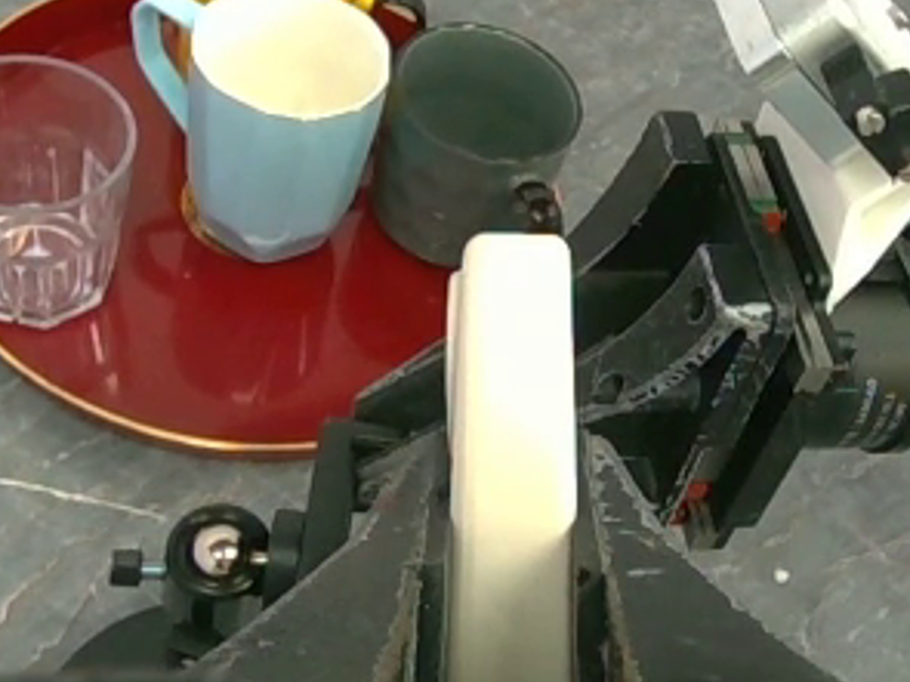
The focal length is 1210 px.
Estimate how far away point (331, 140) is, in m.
0.501
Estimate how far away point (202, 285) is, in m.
0.559
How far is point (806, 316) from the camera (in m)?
0.264
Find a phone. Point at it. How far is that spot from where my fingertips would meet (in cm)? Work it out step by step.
Where the fingertips would meet: at (519, 467), depth: about 14.9 cm
Phone: at (510, 344), depth: about 12.3 cm
Ahead = object depth - fingertip depth = 12.3 - 14.9 = -2.6 cm
Right of the fingertips: about -0.1 cm
Down from the fingertips: about -1.6 cm
Total distance = sqrt(ahead^2 + right^2 + down^2) = sqrt((-2.6)^2 + (-0.1)^2 + (-1.6)^2) = 3.1 cm
